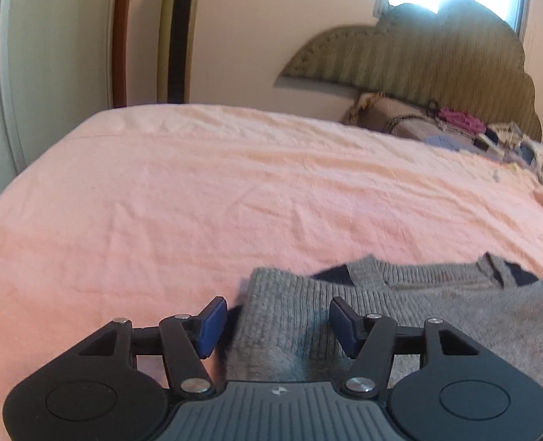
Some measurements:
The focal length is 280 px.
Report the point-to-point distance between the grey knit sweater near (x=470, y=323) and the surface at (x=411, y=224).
5.1 inches.
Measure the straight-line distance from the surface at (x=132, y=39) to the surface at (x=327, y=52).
33.5 inches.
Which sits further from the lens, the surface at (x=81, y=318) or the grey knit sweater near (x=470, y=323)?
The grey knit sweater near (x=470, y=323).
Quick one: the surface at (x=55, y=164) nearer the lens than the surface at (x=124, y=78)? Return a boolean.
True
